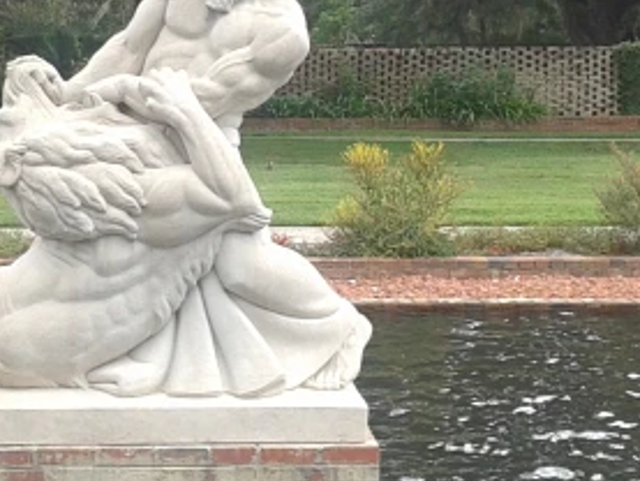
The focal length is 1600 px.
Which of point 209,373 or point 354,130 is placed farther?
point 354,130

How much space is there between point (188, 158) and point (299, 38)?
710 mm

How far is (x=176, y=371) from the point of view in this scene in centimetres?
555

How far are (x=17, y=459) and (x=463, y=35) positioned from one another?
3126cm

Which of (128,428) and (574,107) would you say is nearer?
(128,428)

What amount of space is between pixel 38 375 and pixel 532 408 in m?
2.70

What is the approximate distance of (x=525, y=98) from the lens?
28.4 m

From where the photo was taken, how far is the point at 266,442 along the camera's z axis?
17.9ft

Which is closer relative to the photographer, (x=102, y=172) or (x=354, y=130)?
(x=102, y=172)

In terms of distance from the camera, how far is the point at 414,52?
97.2 ft

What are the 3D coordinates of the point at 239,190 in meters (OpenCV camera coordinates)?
(-0.27, -0.17, 5.41)

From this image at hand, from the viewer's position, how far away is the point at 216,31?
5808mm

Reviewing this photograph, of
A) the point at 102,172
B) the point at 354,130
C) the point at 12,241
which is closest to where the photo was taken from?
the point at 102,172

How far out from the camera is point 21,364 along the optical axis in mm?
5511

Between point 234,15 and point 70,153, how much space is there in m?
0.88

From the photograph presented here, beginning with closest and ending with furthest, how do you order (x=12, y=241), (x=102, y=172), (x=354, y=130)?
1. (x=102, y=172)
2. (x=12, y=241)
3. (x=354, y=130)

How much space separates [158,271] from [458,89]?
22760 millimetres

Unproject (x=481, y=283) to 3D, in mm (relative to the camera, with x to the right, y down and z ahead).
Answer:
(1090, 288, 11003)

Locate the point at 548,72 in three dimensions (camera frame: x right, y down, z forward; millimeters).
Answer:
(4190, -3092, 29830)

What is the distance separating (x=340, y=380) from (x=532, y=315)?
4506mm

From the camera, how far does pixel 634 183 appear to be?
12.1 metres

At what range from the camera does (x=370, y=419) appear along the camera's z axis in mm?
7189

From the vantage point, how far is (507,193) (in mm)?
16222
